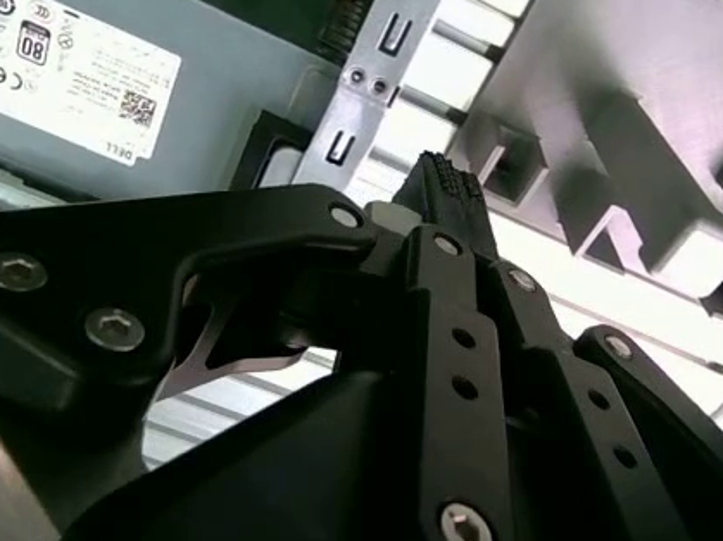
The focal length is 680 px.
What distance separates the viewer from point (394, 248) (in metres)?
0.125

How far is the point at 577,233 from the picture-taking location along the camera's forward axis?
370 mm

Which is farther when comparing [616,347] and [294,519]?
[616,347]

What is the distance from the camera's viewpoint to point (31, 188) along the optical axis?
0.736 feet

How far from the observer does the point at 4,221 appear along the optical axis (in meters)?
0.085

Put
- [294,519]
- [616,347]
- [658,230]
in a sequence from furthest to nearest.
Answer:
[658,230], [616,347], [294,519]

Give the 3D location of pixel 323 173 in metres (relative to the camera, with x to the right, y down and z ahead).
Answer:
(-0.011, -0.030, 0.208)

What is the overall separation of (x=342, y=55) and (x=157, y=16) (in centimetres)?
5.5

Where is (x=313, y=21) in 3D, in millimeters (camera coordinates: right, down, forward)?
(-16, -83, 225)

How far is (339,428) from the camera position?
0.080 meters

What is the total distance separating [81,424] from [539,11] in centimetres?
32.1

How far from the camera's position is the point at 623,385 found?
0.111 meters

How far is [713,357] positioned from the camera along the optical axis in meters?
0.458

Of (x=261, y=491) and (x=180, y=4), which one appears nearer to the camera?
(x=261, y=491)

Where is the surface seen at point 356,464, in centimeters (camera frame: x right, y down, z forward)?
(0.0, 2.1, 7.6)

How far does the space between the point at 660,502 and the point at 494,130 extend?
292 mm

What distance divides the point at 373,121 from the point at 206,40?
55 millimetres

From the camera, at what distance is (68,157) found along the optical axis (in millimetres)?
225

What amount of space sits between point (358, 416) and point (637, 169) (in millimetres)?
261

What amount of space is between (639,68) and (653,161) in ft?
0.257

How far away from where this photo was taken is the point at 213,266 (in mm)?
97

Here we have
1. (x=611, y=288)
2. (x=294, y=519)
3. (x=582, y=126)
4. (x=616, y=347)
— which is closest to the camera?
(x=294, y=519)

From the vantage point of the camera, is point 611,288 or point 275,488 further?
point 611,288
